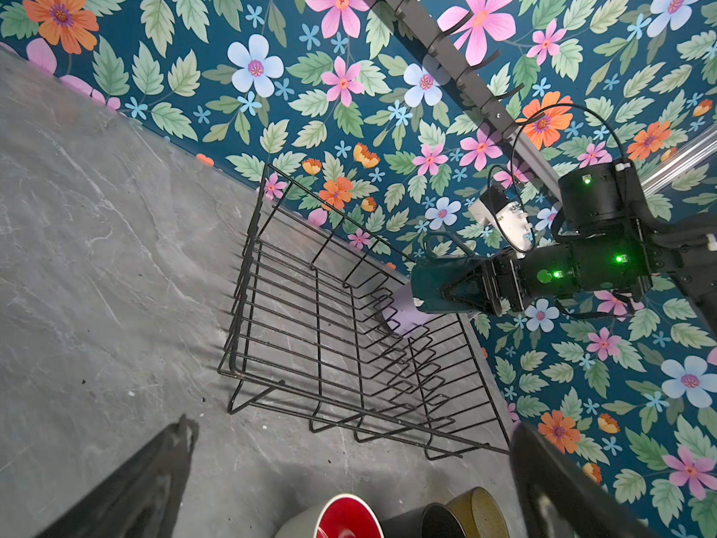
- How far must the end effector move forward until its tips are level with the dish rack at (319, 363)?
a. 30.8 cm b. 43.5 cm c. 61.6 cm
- a. 30.8 cm
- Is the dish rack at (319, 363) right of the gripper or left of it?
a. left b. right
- a. left
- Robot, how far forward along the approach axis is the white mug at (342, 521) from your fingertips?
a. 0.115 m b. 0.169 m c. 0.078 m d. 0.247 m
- a. 0.115 m
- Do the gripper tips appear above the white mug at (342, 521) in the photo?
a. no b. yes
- b. yes
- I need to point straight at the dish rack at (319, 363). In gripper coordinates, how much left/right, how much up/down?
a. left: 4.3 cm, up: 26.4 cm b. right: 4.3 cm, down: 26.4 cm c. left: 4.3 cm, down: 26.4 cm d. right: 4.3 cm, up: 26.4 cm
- c. left: 4.3 cm, down: 26.4 cm
